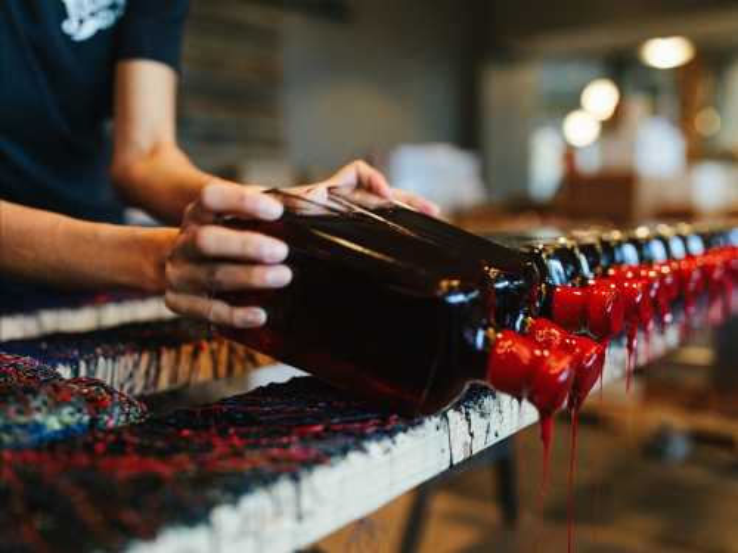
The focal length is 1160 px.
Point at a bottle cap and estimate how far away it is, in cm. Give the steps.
Pixel: (552, 379)
Edge pixels: (540, 415), (561, 348)
Size in the image = sqrt((561 - 540)^2 + (415 - 348)^2) = 70 px
Physical size: about 3.6 cm
Distance from the camera = focal length * physical size / size in the image = 1160 * 3.6 / 70 = 59.7 cm
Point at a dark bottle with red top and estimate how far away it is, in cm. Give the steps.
Pixel: (396, 314)
Edge pixels: (228, 223), (570, 379)
Size in the image = sqrt((570 - 228)^2 + (379 - 223)^2) = 376 px
Physical size: about 20.6 cm
Distance from the camera = focal length * physical size / size in the image = 1160 * 20.6 / 376 = 63.6 cm
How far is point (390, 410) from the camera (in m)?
0.65
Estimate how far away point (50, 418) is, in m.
0.59
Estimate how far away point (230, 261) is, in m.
0.67
